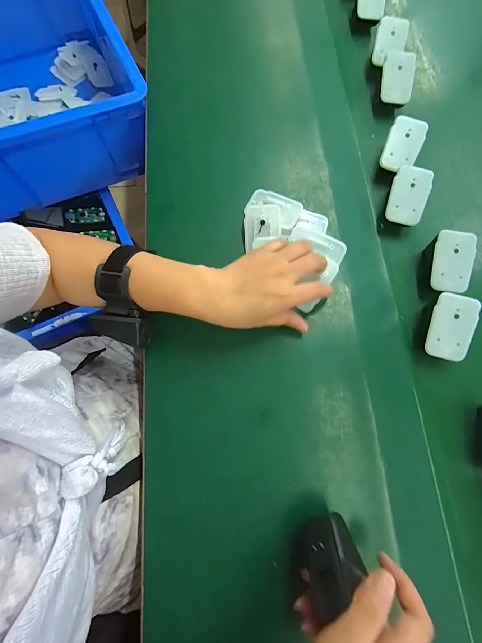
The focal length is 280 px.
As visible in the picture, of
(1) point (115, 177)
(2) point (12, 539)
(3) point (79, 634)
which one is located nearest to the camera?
(2) point (12, 539)

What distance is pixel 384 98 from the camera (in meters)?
0.383

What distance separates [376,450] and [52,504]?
0.950ft

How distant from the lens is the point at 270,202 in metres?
0.353

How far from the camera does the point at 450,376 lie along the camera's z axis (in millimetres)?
317

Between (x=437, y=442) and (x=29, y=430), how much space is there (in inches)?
15.49

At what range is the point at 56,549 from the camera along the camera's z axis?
0.627ft

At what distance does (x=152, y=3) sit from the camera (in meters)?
0.436

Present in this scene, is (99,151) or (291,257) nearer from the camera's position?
(291,257)

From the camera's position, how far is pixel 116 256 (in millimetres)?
277

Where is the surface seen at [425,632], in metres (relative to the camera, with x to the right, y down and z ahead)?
(0.128, 0.217, 0.194)

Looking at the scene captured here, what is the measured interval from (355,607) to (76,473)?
22.4 cm

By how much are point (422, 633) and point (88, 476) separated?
0.872 ft

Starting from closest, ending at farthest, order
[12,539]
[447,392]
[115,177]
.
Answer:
[12,539], [447,392], [115,177]

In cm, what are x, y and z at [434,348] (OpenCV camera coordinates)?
(20.9, 2.9, 30.0)

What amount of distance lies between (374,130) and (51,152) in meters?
0.481

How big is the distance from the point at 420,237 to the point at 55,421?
439 millimetres

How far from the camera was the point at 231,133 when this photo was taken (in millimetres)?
401

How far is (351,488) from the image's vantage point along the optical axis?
286mm

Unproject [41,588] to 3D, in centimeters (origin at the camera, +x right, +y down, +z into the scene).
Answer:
(-12.5, 16.8, 17.5)

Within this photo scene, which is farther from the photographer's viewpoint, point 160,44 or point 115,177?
point 115,177

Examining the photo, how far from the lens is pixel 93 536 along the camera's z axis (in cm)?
27.7

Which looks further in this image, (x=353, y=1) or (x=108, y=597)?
(x=353, y=1)
